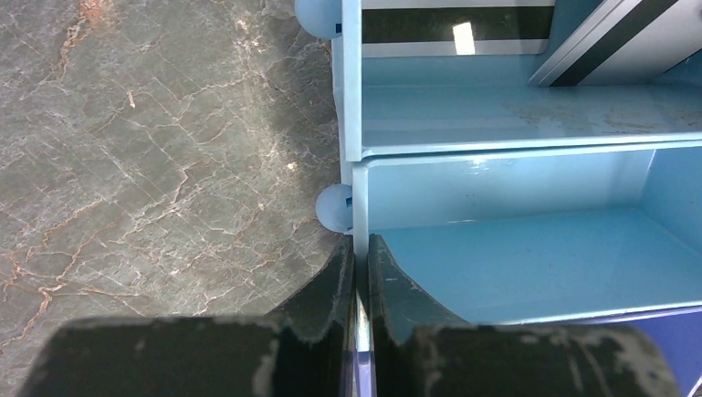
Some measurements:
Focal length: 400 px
Input: How far from the camera would you say the spot at (609, 192) is? No need to be exact.
Output: 199 millimetres
Input: How far from the camera would you say the spot at (75, 63) is? No need to be exact.
Output: 158 millimetres
Input: How far from the camera would you say the spot at (213, 272) is? No need to be exact.
Output: 215 millimetres
Input: How far from the camera would you say the spot at (175, 264) is? No need to be exact.
Output: 210 millimetres
Input: How far from the camera would you say the spot at (78, 253) is? No need to be exact.
Output: 202 millimetres
Input: How far from the camera would you say the spot at (602, 271) is? No need to be exact.
Output: 170 millimetres
Input: Camera distance of the spot at (107, 34)? No need to be exact.
Output: 154 millimetres
